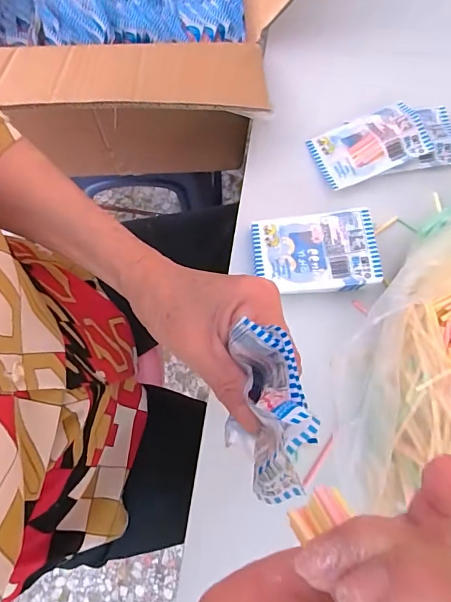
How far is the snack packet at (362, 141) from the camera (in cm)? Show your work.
Edge pixels: (317, 168), (422, 123)
True size: about 11.2 cm
Apparent size = sqrt((422 - 317)^2 + (168 - 123)^2) = 114 px
Focal length: about 440 px
Depth = focal length * true size / apparent size = 440 * 11.2 / 114 = 43.2 cm
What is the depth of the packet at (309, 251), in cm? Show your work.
Edge pixels: (253, 262), (378, 247)
True size: about 11.3 cm
Apparent size = sqrt((378 - 253)^2 + (262 - 247)^2) = 126 px
Depth = focal length * true size / apparent size = 440 * 11.3 / 126 = 39.5 cm
